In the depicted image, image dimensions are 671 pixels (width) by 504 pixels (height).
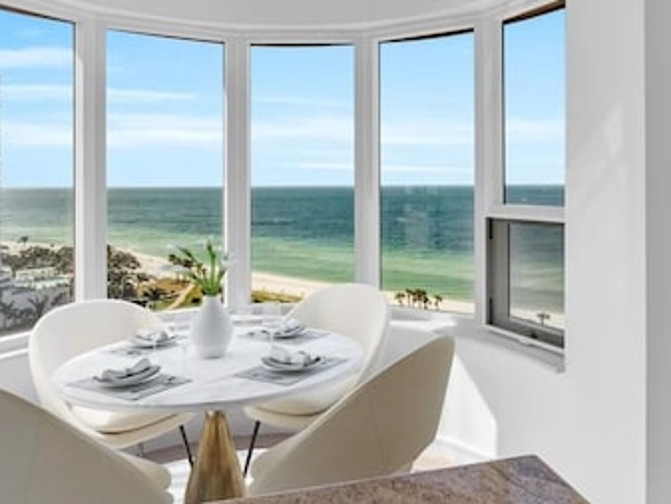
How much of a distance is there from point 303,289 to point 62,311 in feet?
4.71

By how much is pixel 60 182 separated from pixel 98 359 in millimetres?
1282

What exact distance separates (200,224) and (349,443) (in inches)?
85.6

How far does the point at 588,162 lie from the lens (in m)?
2.39

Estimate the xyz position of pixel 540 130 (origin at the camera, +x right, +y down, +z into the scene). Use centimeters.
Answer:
(102, -60, 309)

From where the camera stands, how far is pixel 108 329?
3.19 metres

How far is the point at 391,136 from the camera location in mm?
3802

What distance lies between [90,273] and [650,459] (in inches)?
111

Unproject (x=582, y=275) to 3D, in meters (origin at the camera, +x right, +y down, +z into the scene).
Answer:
(0.96, 0.09, 2.46)

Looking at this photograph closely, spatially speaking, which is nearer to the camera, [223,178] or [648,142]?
[648,142]

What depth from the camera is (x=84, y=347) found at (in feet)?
10.2

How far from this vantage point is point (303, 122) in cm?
391

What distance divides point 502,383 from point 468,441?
436 millimetres

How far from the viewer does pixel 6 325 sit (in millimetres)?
3373

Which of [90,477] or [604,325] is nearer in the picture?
[90,477]

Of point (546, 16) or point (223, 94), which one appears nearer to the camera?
point (546, 16)

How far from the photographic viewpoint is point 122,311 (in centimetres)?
325

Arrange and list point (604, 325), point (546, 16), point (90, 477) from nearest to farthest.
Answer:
1. point (90, 477)
2. point (604, 325)
3. point (546, 16)

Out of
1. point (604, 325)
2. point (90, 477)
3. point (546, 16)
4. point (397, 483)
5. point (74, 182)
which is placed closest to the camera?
point (397, 483)

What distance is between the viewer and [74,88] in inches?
138

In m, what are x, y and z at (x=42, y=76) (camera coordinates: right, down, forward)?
(-1.48, -0.91, 3.37)

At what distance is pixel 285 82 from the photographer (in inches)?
154

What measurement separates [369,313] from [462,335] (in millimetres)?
544
